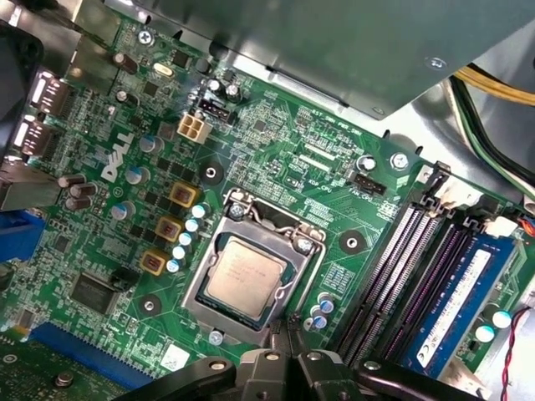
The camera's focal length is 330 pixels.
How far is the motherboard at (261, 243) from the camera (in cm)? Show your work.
Real size ~ 22.9 cm
Endpoints: (59, 196), (516, 303)
Size in the image = sqrt((516 - 59)**2 + (303 - 196)**2) = 469 px
Distance from the camera = focal length * real size / size in the image = 330 * 22.9 / 469 = 16.1 cm
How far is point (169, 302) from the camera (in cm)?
16.8
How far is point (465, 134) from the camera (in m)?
0.14
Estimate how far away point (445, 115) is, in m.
0.16
